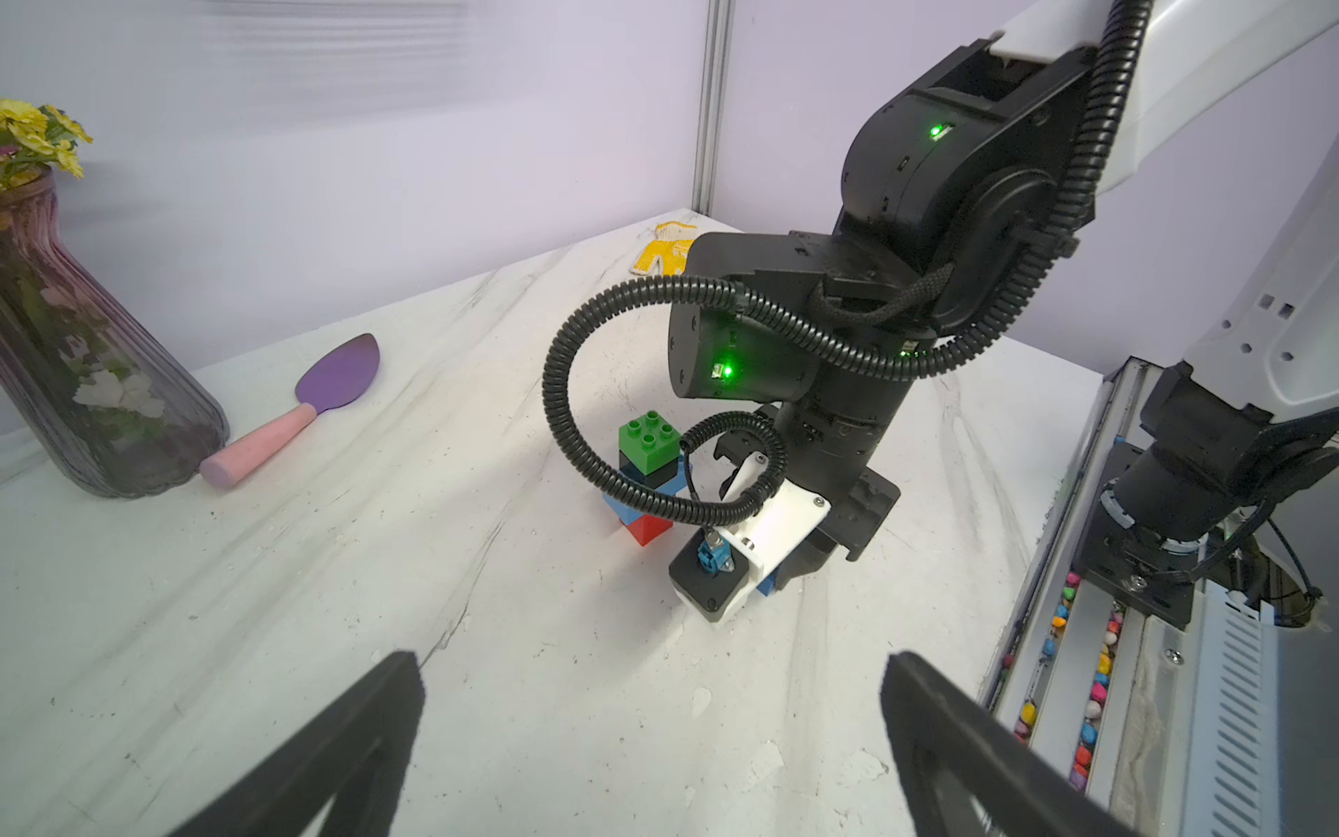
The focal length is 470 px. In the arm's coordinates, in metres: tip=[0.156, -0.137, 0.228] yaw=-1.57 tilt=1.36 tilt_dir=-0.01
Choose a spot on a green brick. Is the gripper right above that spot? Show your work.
Green brick: pixel (648, 440)
Going straight down, the gripper lands: below the image
Error right in the image ≈ -0.004 m
Error up in the image ≈ 0.195 m
Image right, in the arm's axes = (cos(yaw), sin(yaw)) = (cos(-1.57), sin(-1.57)) = (0.001, -1.000)
Image up, in the arm's axes = (-sin(yaw), cos(yaw)) = (1.000, 0.001)
Move = error right × image right + error up × image up = -0.004 × (0.001, -1.000) + 0.195 × (1.000, 0.001) = (0.195, 0.004) m
Goal = tip + move = (0.156, -0.137) + (0.195, 0.004) = (0.351, -0.133) m
Distance to move = √(0.195² + 0.004²) = 0.195 m
Lined up (within 0.02 m)? 0.195 ≥ 0.02, so no
